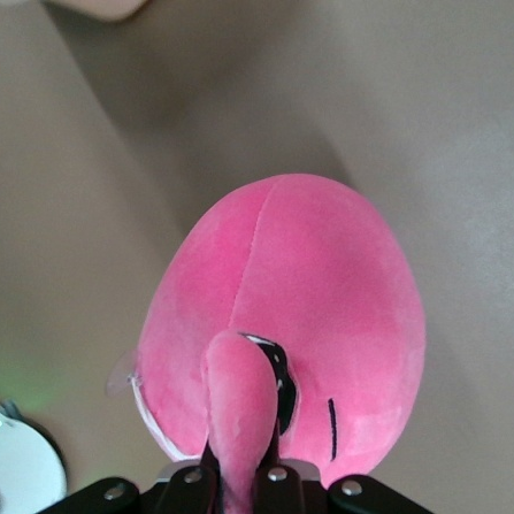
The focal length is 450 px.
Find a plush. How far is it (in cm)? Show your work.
Pixel: (291, 263)
Endpoints: (148, 426), (408, 267)
Apparent size = sqrt((408 - 148)**2 + (426 - 267)**2) = 305 px
Actual size ~ 14.0 cm
Depth = focal length * actual size / apparent size = 450 * 14.0 / 305 = 20.7 cm
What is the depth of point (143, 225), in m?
0.490
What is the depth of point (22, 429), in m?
0.599
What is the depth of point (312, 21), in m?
0.395
